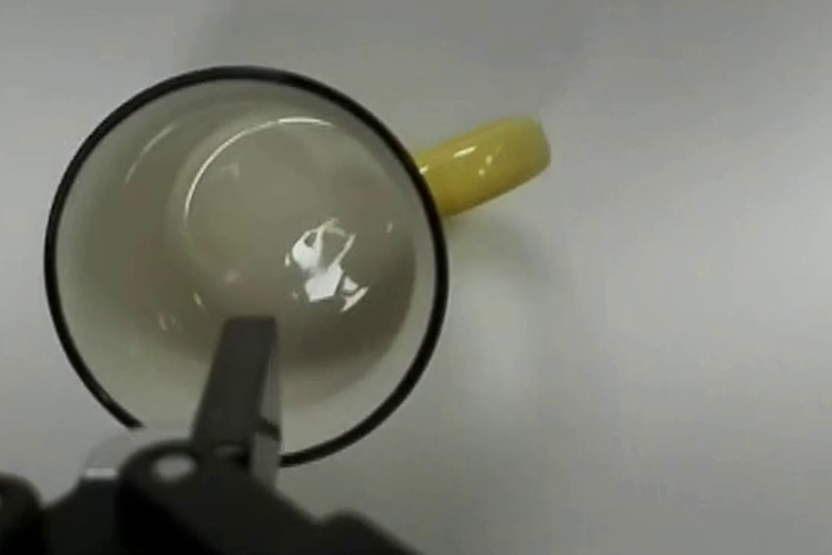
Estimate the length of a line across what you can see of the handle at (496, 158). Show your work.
True size ~ 3.2 cm
Edges: (430, 186), (545, 138)
Size in pixels = sqrt((545 - 430)**2 + (186 - 138)**2) = 125 px
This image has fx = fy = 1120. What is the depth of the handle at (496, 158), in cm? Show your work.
Depth = focal length * true size / size in pixels = 1120 * 3.2 / 125 = 28.7 cm
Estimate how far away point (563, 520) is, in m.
0.339
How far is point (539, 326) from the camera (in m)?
0.332
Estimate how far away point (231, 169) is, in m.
0.323
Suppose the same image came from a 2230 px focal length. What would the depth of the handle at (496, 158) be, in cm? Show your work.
Depth = focal length * true size / size in pixels = 2230 * 3.2 / 125 = 57.1 cm
